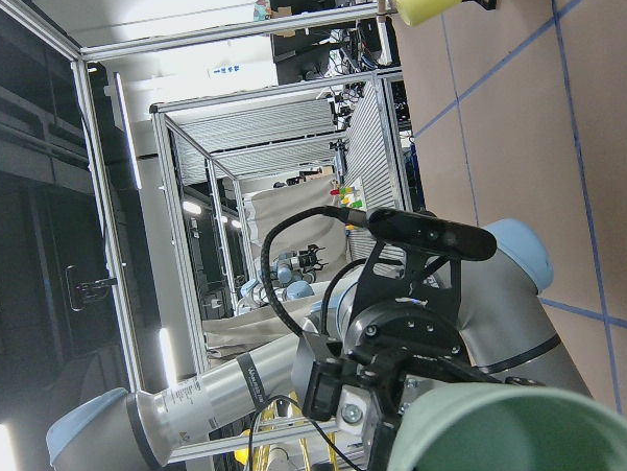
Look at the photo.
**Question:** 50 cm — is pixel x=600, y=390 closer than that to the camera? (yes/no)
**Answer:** no

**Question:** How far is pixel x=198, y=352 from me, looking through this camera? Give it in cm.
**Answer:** 190.0 cm

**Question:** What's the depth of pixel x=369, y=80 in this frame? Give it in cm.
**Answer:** 204.9 cm

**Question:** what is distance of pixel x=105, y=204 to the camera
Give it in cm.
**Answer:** 137.3 cm

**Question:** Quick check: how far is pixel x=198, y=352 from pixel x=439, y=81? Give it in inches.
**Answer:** 53.3 in

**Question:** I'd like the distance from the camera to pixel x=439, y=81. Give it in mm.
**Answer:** 1112 mm

